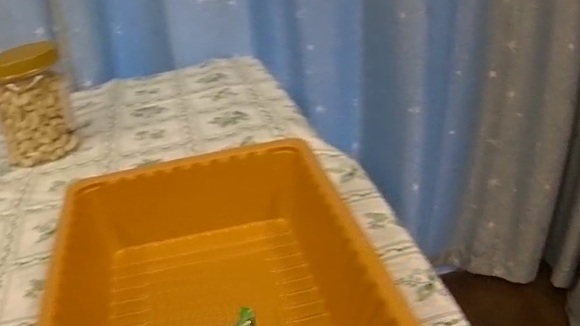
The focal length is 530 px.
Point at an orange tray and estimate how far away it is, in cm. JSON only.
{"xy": [163, 250], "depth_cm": 45.5}
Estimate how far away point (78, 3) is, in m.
0.810
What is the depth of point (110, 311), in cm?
39.9
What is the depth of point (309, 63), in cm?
100.4
